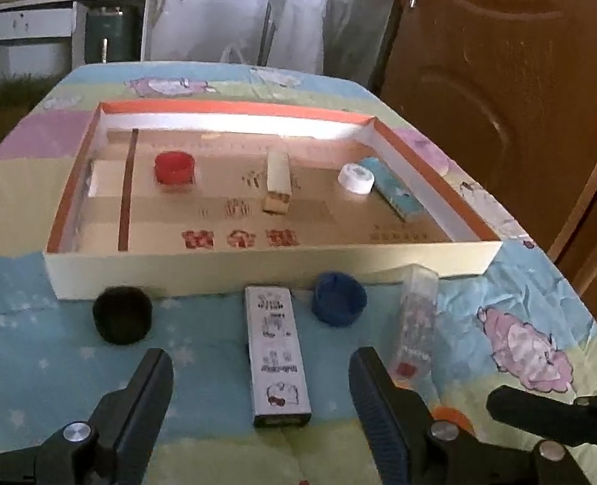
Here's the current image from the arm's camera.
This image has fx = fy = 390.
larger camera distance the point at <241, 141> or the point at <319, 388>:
The point at <241, 141>.
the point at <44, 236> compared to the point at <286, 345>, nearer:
The point at <286, 345>.
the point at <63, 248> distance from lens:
18 cm.
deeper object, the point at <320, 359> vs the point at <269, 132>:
The point at <269, 132>.
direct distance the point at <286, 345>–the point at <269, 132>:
27 cm.
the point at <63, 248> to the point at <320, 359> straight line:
15 cm.
